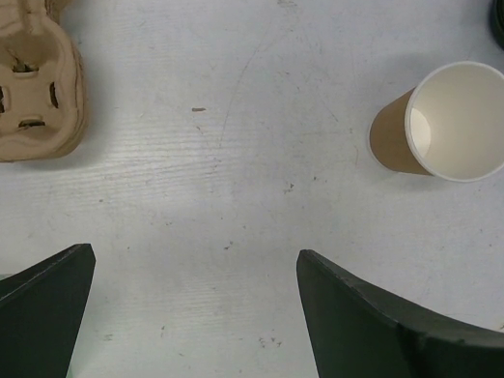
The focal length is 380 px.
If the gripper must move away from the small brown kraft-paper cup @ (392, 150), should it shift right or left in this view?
Left.
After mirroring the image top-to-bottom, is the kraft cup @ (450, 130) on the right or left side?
Right.
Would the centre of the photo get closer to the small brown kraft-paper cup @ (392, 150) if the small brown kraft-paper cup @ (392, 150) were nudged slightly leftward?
Yes.
